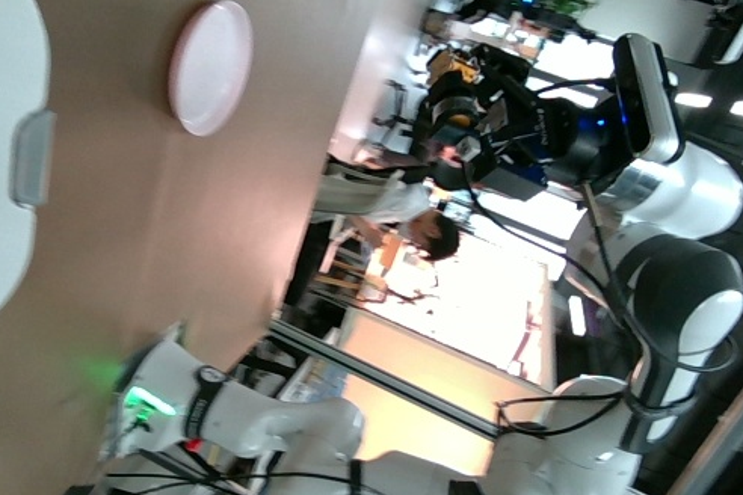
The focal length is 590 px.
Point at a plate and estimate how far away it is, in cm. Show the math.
Location: (215, 46)
Endpoints: (193, 133), (226, 1)
Size in pixels = √((226 - 193)² + (133 - 1)²) = 136 px
True size ≈ 17.8 cm
Distance = focal length × true size / size in pixels = 590 × 17.8 / 136 = 77.2 cm
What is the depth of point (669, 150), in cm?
52.6
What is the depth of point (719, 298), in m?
0.55
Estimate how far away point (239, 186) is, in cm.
108.6
